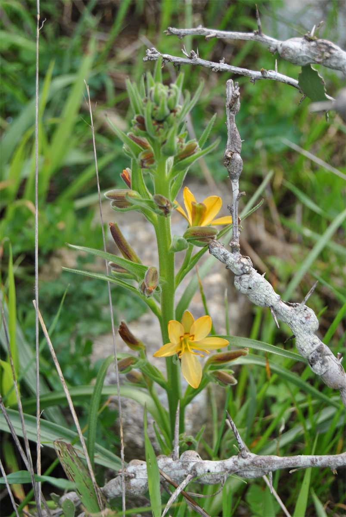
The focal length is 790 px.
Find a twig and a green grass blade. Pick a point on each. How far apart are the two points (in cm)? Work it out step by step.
Twig: pixel (112, 316), depth ~ 30.4 cm
Green grass blade: pixel (95, 407), depth ~ 30.9 cm
Gap in the image plane ~ 3.7 cm
Depth gap = 30.9 - 30.4 = 0.5 cm
Total distance = sqrt(gap in the image plane**2 + depth gap**2) = sqrt(3.7**2 + 0.5**2) = 3.7 cm
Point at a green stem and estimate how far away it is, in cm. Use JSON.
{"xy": [166, 290], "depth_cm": 29.8}
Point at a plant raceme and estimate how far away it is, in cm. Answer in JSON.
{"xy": [157, 204], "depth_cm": 27.4}
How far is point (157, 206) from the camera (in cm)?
27.5
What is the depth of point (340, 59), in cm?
27.8
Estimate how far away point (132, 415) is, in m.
0.372
